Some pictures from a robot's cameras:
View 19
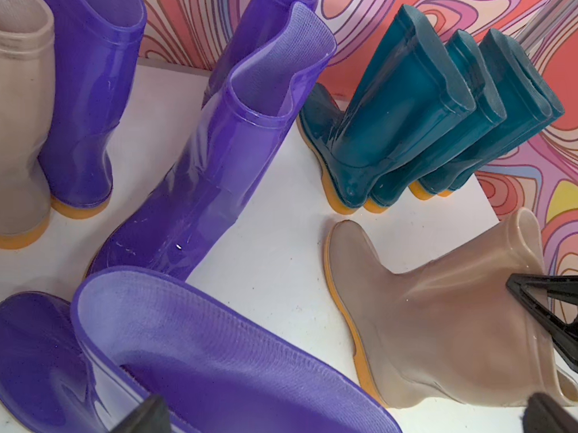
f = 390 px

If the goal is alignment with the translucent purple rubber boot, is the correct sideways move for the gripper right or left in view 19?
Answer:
left
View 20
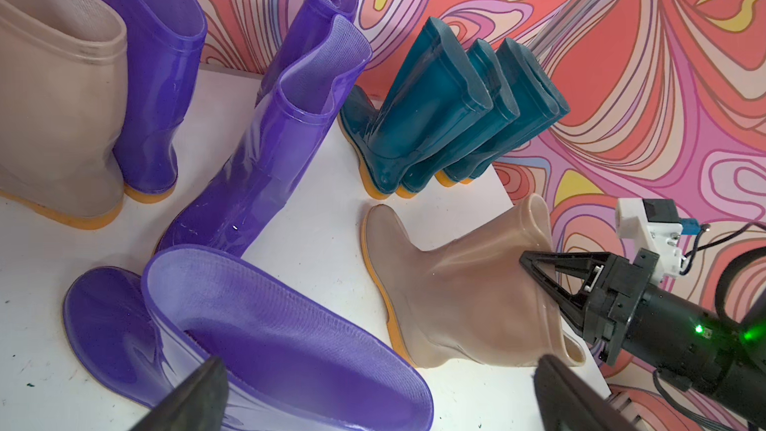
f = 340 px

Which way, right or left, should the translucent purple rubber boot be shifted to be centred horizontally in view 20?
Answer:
right
